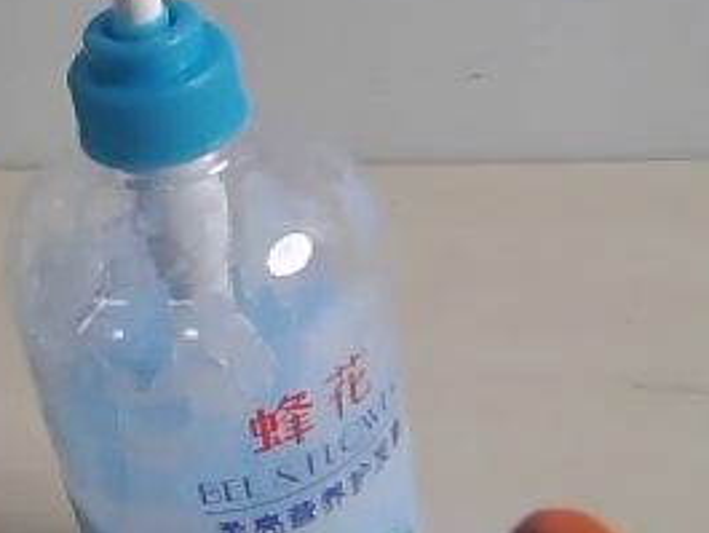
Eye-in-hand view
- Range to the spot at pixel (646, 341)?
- About 49.1 cm
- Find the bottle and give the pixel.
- (220, 330)
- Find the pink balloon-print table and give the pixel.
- No pink balloon-print table in view
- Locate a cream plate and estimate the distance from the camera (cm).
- Cream plate not found
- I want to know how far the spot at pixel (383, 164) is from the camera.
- About 59.8 cm
